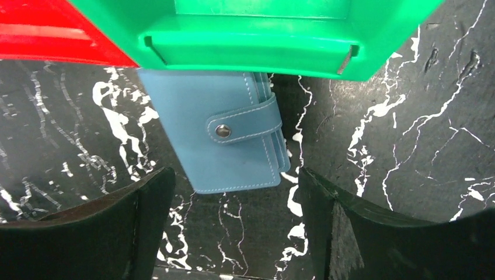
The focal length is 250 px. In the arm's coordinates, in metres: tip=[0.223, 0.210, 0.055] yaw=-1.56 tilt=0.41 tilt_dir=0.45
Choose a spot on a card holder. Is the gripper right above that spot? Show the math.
Card holder: pixel (198, 146)
Spot straight below the gripper: (242, 152)
Gap right in the image ≈ -0.031 m
Gap up in the image ≈ 0.001 m
Image right, in the arm's axes = (cos(yaw), sin(yaw)) = (cos(-1.56), sin(-1.56)) = (0.011, -1.000)
Image up, in the arm's axes = (-sin(yaw), cos(yaw)) = (1.000, 0.011)
Move = gap right * image right + gap up * image up = -0.031 * (0.011, -1.000) + 0.001 * (1.000, 0.011) = (0.001, 0.031) m
New position = tip + move = (0.223, 0.210) + (0.001, 0.031) = (0.224, 0.241) m
Length of the move = sqrt(0.001^2 + 0.031^2) = 0.031 m
Lined up (within 0.02 m)? 0.031 >= 0.02, so no
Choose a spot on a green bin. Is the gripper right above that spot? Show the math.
Green bin: pixel (252, 41)
Spot straight below the gripper: (242, 152)
Gap right in the image ≈ 0.010 m
Gap up in the image ≈ 0.073 m
Image right, in the arm's axes = (cos(yaw), sin(yaw)) = (cos(-1.56), sin(-1.56)) = (0.011, -1.000)
Image up, in the arm's axes = (-sin(yaw), cos(yaw)) = (1.000, 0.011)
Move = gap right * image right + gap up * image up = 0.010 * (0.011, -1.000) + 0.073 * (1.000, 0.011) = (0.073, -0.009) m
New position = tip + move = (0.223, 0.210) + (0.073, -0.009) = (0.296, 0.201) m
Length of the move = sqrt(0.073^2 + (-0.009)^2) = 0.074 m
Lined up (within 0.02 m)? 0.074 >= 0.02, so no
